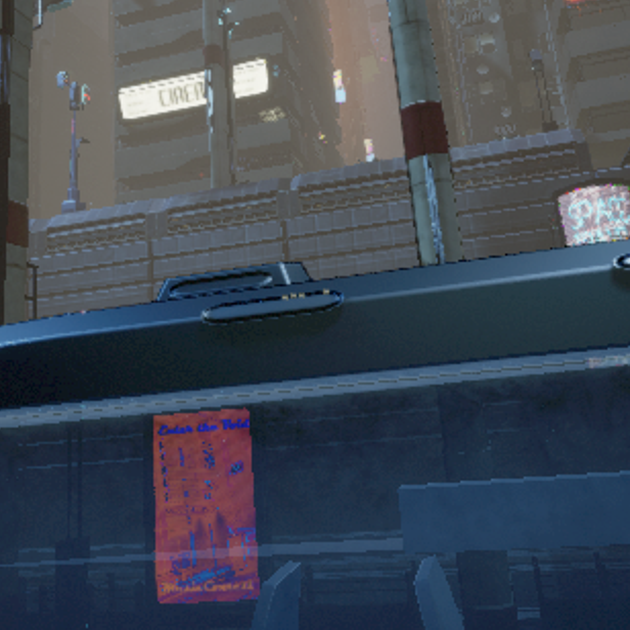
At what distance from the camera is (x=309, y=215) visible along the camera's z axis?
26.2 metres

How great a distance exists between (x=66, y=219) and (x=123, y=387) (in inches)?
1206

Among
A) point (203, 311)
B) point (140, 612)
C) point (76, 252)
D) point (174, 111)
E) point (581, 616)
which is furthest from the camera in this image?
point (174, 111)

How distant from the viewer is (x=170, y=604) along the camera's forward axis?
13054 mm

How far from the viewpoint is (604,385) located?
22.8m

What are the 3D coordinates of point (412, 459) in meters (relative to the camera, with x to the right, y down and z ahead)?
(3.52, 4.99, 24.32)

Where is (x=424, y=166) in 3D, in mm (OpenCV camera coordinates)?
(1987, -2724, 11516)

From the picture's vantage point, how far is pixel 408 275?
1.73 m

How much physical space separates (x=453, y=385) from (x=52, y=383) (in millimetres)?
10528

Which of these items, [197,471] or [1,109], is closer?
[1,109]

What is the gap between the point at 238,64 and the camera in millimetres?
40389

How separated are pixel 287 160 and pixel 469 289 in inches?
1585

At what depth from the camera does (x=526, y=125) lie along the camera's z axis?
36.5 m

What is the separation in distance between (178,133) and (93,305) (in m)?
18.6

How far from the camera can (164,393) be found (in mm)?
1775

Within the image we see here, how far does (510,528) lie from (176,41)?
148ft

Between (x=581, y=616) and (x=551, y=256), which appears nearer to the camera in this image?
(x=551, y=256)

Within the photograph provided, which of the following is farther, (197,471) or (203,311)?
(197,471)

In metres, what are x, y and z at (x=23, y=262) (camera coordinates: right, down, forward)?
(-7.29, -1.41, 16.59)

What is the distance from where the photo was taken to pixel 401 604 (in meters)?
13.8

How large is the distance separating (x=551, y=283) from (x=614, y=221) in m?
24.1

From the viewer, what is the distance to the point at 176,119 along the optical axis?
4142 cm

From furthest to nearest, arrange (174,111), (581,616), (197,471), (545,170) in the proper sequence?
(174,111)
(197,471)
(545,170)
(581,616)
